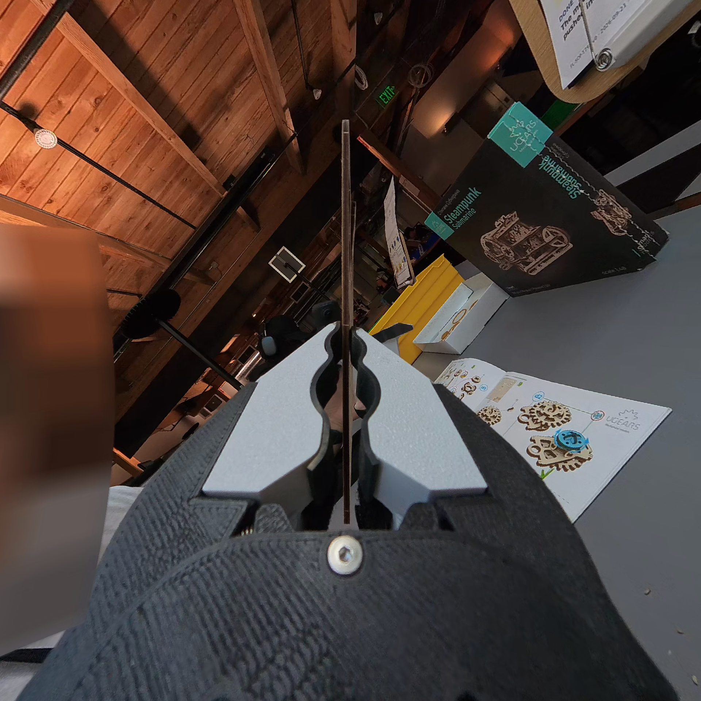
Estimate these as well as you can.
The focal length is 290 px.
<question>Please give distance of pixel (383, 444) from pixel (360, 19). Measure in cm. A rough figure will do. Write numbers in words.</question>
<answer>five hundred sixty-six centimetres</answer>
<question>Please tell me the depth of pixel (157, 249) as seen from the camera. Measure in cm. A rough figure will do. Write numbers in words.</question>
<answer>three hundred eighty-eight centimetres</answer>
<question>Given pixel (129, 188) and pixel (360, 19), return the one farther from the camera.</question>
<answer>pixel (360, 19)</answer>
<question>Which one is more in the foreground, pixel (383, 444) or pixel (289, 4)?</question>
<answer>pixel (383, 444)</answer>
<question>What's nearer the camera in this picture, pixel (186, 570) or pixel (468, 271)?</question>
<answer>pixel (186, 570)</answer>
